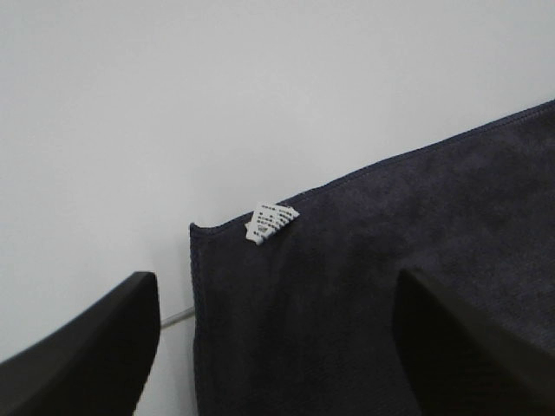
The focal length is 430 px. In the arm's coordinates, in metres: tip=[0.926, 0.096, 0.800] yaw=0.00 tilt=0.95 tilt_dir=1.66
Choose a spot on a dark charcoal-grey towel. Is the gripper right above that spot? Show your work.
Dark charcoal-grey towel: at (293, 338)
Going straight down, the gripper lands at: (290, 359)
Offset right in the picture ≈ 0.002 m
Offset up in the picture ≈ 0.009 m
Picture right, in the arm's axes = (cos(yaw), sin(yaw)) = (cos(0.00), sin(0.00)) = (1.000, 0.000)
Picture up, in the arm's axes = (-sin(yaw), cos(yaw)) = (0.000, 1.000)
Move = offset right × picture right + offset up × picture up = 0.002 × (1.000, 0.000) + 0.009 × (0.000, 1.000) = (0.002, 0.009) m
Target = tip + move = (0.926, 0.096) + (0.002, 0.009) = (0.928, 0.105) m
Length of the move = √(0.002² + 0.009²) = 0.009 m
Lined up (within 0.02 m)? 0.009 < 0.02, so yes
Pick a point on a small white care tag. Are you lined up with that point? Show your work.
Small white care tag: at (270, 217)
Going straight down, the gripper lands at: (290, 359)
Offset right in the picture ≈ -0.009 m
Offset up in the picture ≈ 0.070 m
Picture right, in the arm's axes = (cos(yaw), sin(yaw)) = (cos(0.00), sin(0.00)) = (1.000, 0.000)
Picture up, in the arm's axes = (-sin(yaw), cos(yaw)) = (0.000, 1.000)
Move = offset right × picture right + offset up × picture up = -0.009 × (1.000, 0.000) + 0.070 × (0.000, 1.000) = (-0.009, 0.070) m
Target = tip + move = (0.926, 0.096) + (-0.009, 0.070) = (0.917, 0.166) m
Length of the move = √((-0.009)² + 0.070²) = 0.071 m
Lined up (within 0.02 m)? 0.071 ≥ 0.02, so no
